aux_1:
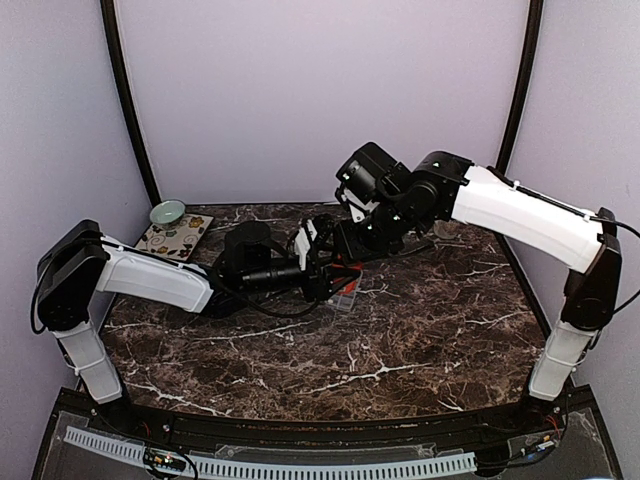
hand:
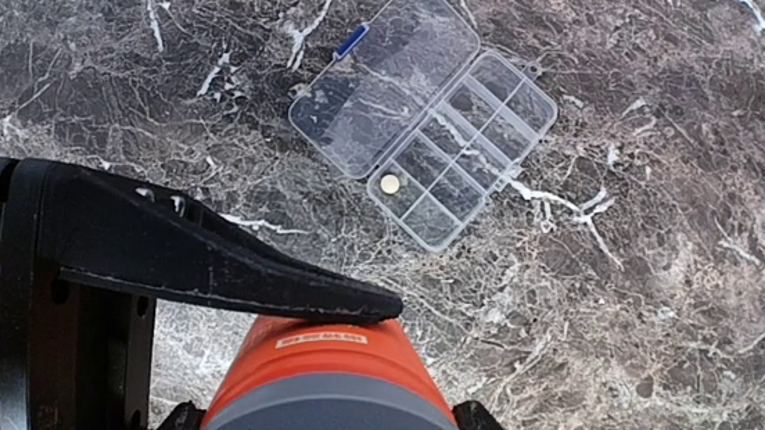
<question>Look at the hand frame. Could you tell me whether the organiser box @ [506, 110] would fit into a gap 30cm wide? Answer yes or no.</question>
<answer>Yes.</answer>
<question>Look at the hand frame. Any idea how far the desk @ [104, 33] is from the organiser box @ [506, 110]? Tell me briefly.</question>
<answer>Estimated: 33.0cm.</answer>
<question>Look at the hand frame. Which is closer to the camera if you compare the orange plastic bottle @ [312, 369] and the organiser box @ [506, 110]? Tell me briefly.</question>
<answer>That's the orange plastic bottle.</answer>
